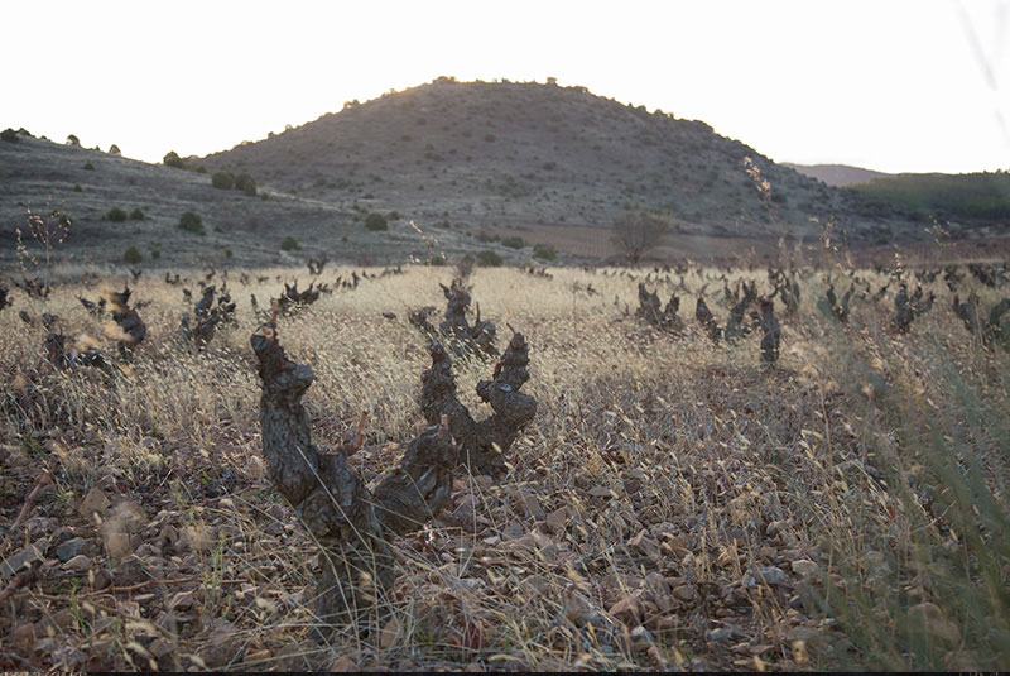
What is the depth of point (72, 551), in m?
2.760
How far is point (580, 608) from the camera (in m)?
2.184
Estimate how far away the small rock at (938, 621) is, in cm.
187.3
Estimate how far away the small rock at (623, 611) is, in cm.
220.7
